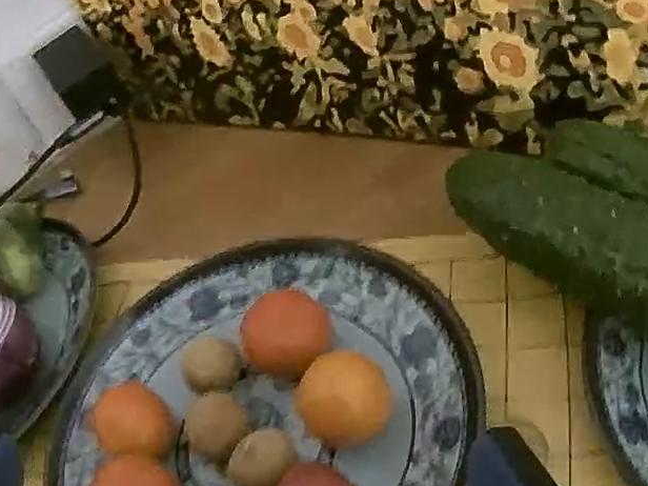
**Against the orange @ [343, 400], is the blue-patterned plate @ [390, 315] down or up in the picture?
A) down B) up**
B

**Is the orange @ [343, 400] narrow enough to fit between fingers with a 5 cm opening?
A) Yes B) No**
A

